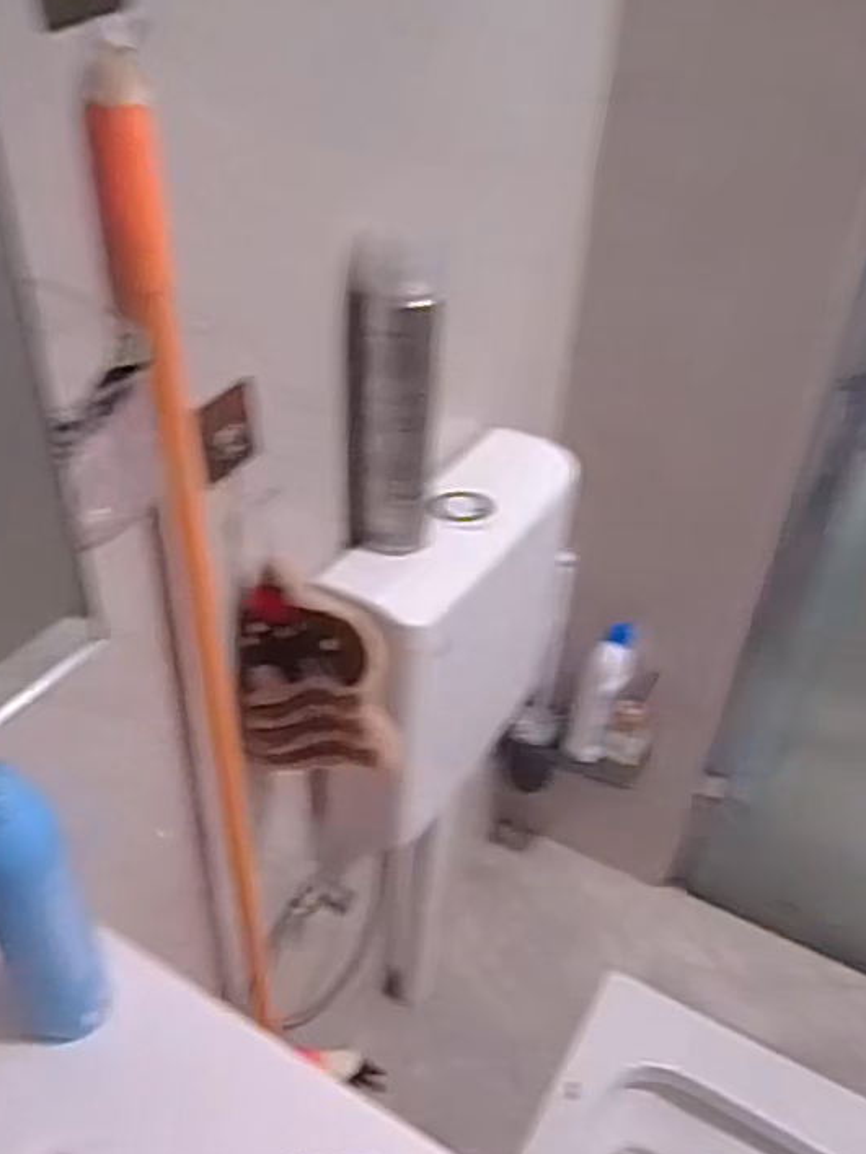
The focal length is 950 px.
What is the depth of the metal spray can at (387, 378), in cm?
86.0
